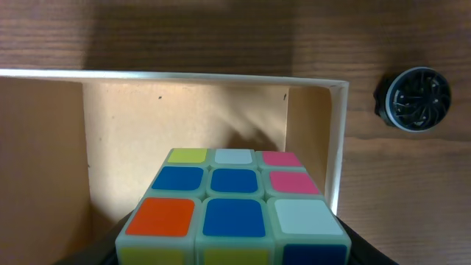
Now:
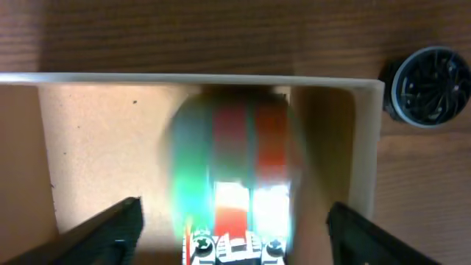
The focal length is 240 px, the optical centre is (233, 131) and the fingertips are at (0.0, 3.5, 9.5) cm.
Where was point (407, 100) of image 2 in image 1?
[397, 108]
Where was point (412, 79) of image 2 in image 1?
[403, 92]
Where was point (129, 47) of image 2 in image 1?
[160, 52]
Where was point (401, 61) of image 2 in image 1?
[395, 77]
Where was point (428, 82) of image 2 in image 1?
[416, 95]
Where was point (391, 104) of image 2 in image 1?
[385, 111]
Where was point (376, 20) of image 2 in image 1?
[377, 42]
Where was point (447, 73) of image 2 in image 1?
[430, 89]
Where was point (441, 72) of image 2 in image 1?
[426, 88]
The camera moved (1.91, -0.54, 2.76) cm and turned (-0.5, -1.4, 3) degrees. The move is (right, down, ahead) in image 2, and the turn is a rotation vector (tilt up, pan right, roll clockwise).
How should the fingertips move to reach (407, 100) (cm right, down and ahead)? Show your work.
Same point in image 1: (397, 108)
Lens distortion: small
Without the rotation = (397, 108) rotated by (0.5, 1.4, -3) degrees = (404, 97)
Disparity in x = 404 - 407 = -3 px, too small to triangulate
Depth ≈ 15.6 cm
Right of the camera ≈ 11.5 cm
Down from the camera ≈ -2.0 cm
Offset = (right, down, depth) - fingertips = (11.5, -2.0, 15.6) - (0.0, 3.5, 9.5) = (11.5, -5.5, 6.1) cm
Between the fingers? no
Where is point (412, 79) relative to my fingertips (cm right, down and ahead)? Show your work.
Same point in image 1: (403, 92)
Lens distortion: small
Without the rotation = (403, 92) rotated by (0.5, 1.4, -3) degrees = (410, 80)
Disparity in x = 410 - 412 = -2 px, too small to triangulate
Depth ≈ 15.3 cm
Right of the camera ≈ 11.6 cm
Down from the camera ≈ -3.3 cm
Offset = (right, down, depth) - fingertips = (11.6, -3.3, 15.3) - (0.0, 3.5, 9.5) = (11.6, -6.8, 5.8) cm
Between the fingers? no
